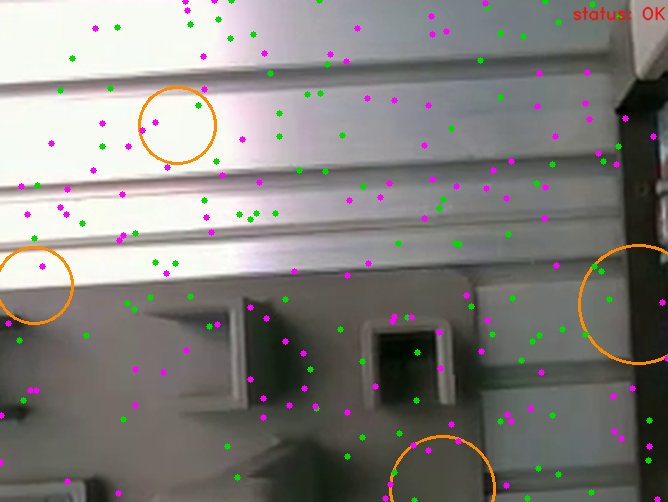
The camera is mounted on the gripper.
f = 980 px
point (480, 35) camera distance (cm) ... 38
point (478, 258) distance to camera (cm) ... 37
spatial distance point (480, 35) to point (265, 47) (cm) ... 8
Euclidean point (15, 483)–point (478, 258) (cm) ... 19
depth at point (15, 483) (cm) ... 37
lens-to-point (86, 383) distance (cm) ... 37
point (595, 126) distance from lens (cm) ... 37
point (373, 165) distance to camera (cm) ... 38
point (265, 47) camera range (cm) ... 39
